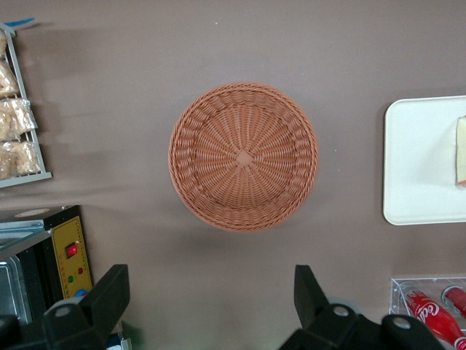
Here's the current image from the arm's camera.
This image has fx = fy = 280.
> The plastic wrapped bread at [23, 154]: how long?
about 2.7 inches
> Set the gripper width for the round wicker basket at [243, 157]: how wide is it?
about 11.4 inches
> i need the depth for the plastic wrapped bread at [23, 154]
about 22.9 inches
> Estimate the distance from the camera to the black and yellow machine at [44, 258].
about 20.7 inches
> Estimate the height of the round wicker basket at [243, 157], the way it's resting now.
about 2.2 inches
